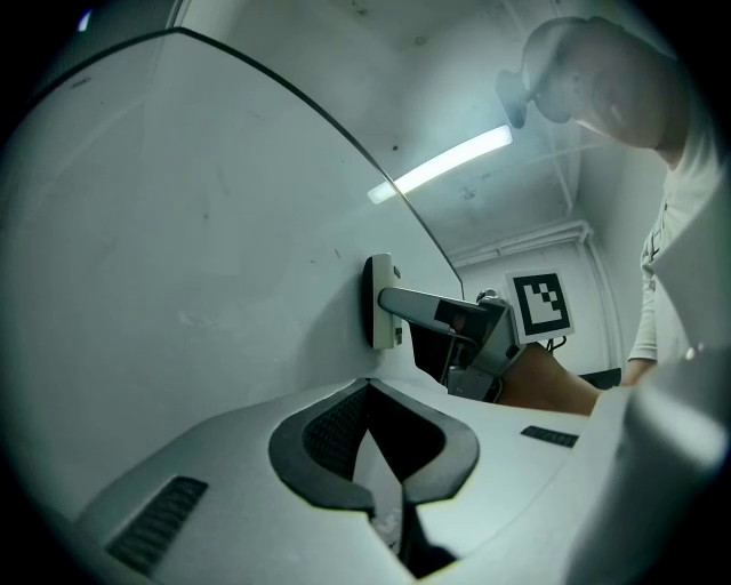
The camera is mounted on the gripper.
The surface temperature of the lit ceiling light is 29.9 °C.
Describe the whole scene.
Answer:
A fisheye view shows a gripper's dark jaws in front of a large, smooth white panel. Beyond them, a hand-held device with a square black-and-white marker holds a pale block against the panel. A person in a white top and a headset leans in from the right, under a bright ceiling light.
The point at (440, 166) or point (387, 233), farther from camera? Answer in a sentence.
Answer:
Of the two, the point at (440, 166) and point (387, 233), the farther is the point at (440, 166).
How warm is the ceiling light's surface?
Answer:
The ceiling light's surface is 29.9 °C.
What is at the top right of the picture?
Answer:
A person wearing a headset.
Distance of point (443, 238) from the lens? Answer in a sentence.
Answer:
The scene depth at point (443, 238) is 92.1 inches.
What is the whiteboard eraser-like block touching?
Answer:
The large white panel.
